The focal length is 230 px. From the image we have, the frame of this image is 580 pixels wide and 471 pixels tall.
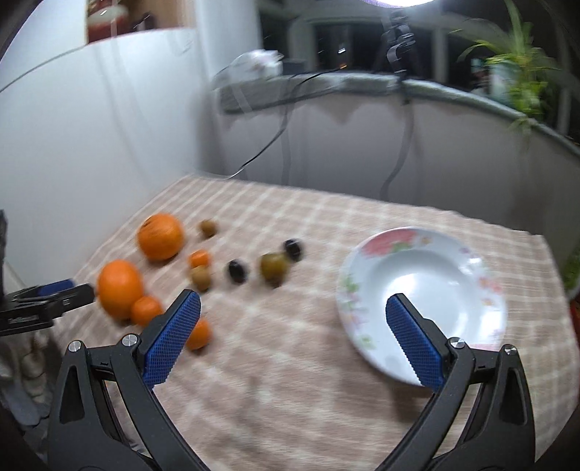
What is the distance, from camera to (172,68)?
36.6cm

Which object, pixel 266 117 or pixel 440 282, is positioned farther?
pixel 266 117

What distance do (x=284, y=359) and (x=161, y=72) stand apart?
0.581 metres

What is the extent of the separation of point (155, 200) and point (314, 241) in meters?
0.359

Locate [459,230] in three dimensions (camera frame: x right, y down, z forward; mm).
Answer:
(255, -6, 270)

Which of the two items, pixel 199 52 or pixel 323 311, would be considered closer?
pixel 323 311

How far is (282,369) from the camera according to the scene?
0.167 m

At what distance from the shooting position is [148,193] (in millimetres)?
428

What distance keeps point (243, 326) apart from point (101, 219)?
1.214 ft

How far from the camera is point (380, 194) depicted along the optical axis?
49.3cm

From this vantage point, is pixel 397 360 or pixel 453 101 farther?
pixel 453 101

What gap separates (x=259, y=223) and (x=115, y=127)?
1.174 ft

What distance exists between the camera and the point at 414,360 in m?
0.073

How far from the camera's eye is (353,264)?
8.35 inches

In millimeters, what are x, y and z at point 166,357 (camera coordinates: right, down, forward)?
(-48, 48, 69)

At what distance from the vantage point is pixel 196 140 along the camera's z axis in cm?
52.0

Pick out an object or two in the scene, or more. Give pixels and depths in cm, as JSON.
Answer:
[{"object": "fruits", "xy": [120, 287], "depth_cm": 18.9}, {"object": "white floral plate", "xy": [468, 262], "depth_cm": 19.5}]

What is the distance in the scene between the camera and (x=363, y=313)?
0.180 metres
